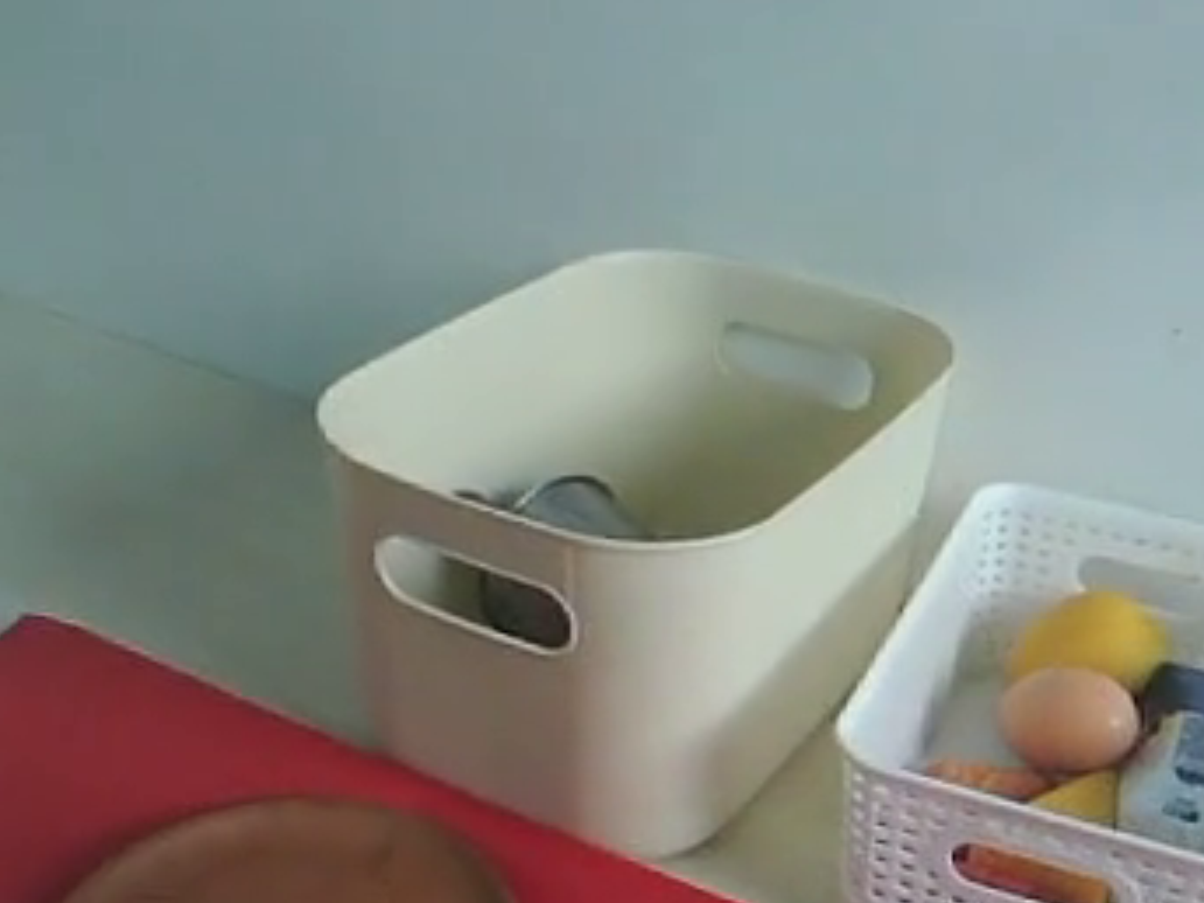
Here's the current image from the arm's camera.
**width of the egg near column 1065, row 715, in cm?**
About 5.3 centimetres.

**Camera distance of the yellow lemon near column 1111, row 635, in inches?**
About 26.9 inches.

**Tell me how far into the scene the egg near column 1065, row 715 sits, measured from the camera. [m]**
Roughly 0.646 metres from the viewpoint.

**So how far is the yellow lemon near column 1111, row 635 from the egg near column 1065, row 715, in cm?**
Around 5.3 centimetres, point to point.

